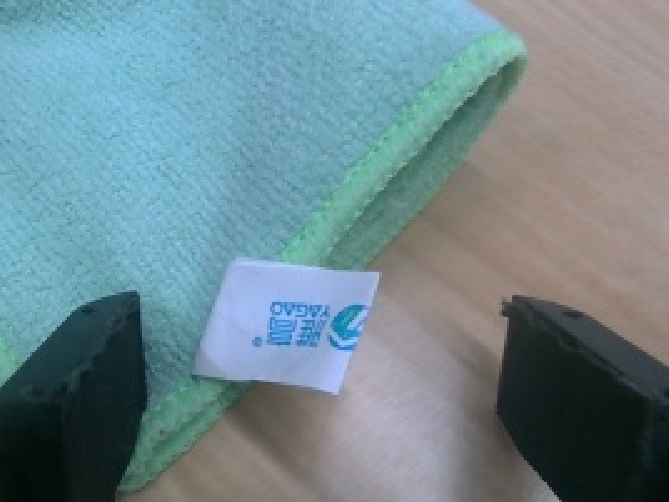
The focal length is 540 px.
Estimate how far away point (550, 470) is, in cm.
7.9
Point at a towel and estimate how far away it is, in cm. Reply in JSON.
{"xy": [143, 141], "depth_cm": 12.2}
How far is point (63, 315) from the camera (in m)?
0.11
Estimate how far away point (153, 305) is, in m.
0.11
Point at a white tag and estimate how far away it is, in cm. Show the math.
Location: (285, 323)
Opposite edges: (214, 314), (360, 334)
Size in pixels = sqrt((360 - 214)^2 + (334 - 314)^2) = 147 px
Physical size ≈ 2.7 cm
Distance from the camera = focal length * physical size / size in pixels = 540 * 2.7 / 147 = 9.9 cm
